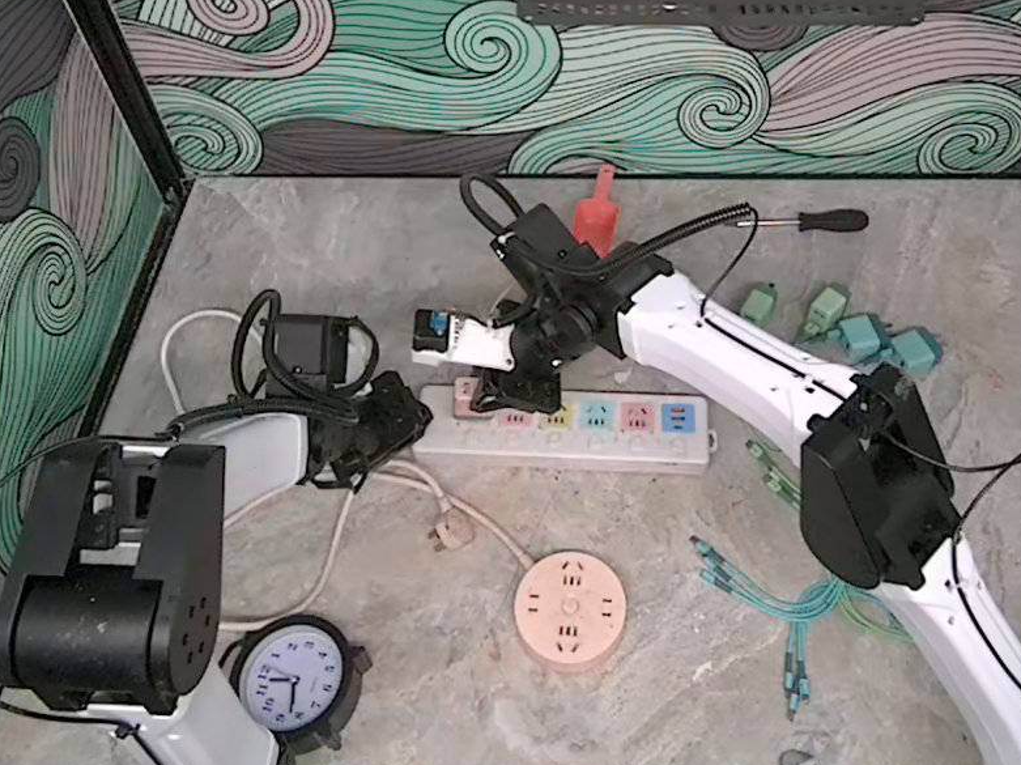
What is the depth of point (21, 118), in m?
0.955
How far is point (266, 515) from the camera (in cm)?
93.6
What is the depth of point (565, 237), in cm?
79.7
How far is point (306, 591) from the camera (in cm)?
88.7
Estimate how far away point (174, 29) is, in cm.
110.5
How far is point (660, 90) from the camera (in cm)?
118.2
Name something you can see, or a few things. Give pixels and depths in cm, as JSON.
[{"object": "round pink socket", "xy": [571, 610], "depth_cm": 85.5}]
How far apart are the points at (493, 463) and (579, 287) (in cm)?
31.2
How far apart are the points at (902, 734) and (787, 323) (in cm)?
43.8
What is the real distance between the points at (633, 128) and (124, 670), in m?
0.890
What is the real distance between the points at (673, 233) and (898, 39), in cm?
60.3
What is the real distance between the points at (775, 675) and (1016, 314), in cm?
52.0
